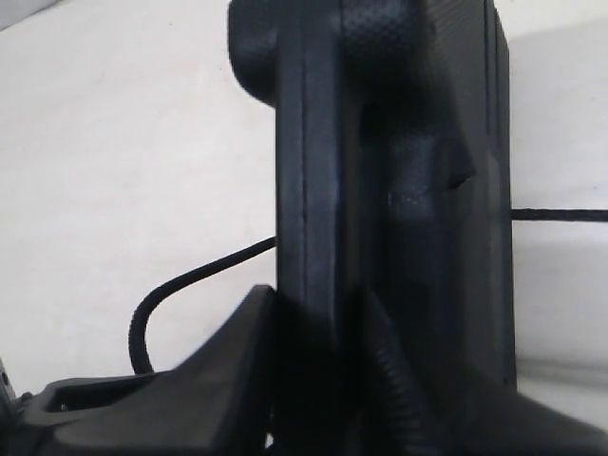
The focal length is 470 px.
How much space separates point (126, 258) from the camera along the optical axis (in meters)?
0.454

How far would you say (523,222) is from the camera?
28.7cm

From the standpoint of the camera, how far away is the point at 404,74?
4.36 inches

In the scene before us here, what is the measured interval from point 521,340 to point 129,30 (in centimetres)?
43.7

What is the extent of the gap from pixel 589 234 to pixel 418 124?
197 mm

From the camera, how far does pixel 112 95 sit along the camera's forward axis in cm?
47.6

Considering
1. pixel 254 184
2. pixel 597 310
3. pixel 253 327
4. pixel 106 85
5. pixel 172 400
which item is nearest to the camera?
pixel 172 400

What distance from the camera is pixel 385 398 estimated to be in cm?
9.0

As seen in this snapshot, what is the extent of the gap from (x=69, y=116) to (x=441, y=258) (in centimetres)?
49.0

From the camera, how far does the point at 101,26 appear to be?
490 mm

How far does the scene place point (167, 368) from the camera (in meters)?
0.421

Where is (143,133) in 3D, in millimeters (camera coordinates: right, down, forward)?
(-153, -72, 451)

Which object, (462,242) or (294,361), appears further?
(462,242)

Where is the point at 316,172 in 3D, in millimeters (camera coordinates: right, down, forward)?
(3, -8, 104)

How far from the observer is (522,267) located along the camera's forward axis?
28.5 centimetres

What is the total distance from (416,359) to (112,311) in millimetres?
439

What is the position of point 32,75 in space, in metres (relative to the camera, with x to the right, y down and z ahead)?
(-0.312, -0.154, 0.546)

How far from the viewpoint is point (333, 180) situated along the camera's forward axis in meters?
0.103

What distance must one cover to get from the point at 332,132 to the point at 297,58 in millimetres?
20

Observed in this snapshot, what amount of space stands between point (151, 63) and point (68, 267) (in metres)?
0.230

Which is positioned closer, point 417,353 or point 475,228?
point 417,353

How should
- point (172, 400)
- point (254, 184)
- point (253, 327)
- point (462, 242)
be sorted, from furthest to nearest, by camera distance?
point (254, 184) > point (462, 242) > point (253, 327) > point (172, 400)

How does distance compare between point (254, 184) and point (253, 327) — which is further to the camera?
point (254, 184)
